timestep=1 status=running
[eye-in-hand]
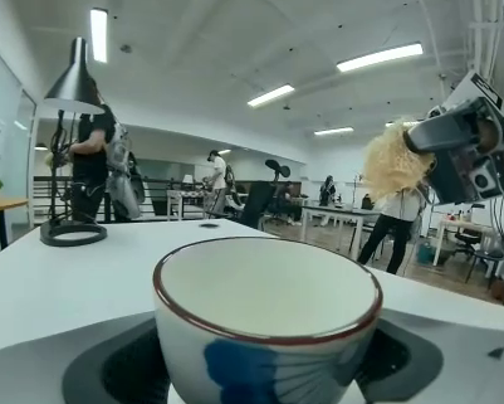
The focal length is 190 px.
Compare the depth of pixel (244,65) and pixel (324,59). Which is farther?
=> pixel (244,65)
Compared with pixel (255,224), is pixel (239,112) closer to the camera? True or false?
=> false
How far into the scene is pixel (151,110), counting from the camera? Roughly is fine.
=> 406 centimetres
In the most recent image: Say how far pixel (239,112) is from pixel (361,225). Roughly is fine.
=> 472 centimetres
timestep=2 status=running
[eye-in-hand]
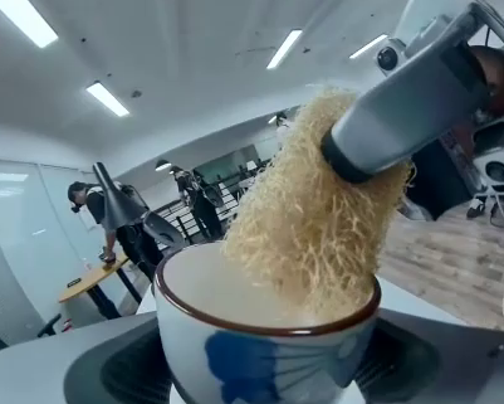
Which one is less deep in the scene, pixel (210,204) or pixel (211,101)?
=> pixel (210,204)
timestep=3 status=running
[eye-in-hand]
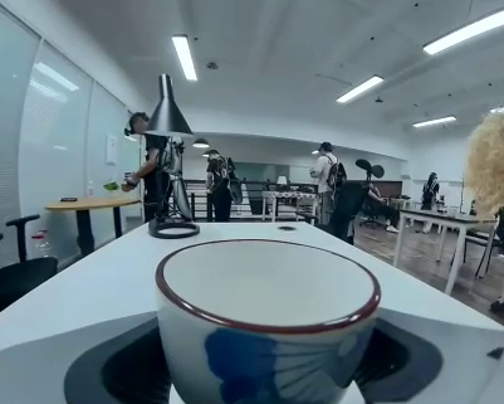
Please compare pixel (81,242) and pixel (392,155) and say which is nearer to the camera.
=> pixel (81,242)
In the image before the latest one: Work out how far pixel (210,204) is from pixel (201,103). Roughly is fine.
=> 282 centimetres
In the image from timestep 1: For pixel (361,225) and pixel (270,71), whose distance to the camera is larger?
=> pixel (270,71)
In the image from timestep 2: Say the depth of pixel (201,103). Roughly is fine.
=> 457 centimetres
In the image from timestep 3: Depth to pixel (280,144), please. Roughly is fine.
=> 553 centimetres
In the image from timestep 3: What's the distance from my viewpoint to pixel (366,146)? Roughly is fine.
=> 530 centimetres
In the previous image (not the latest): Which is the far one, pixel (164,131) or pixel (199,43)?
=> pixel (164,131)
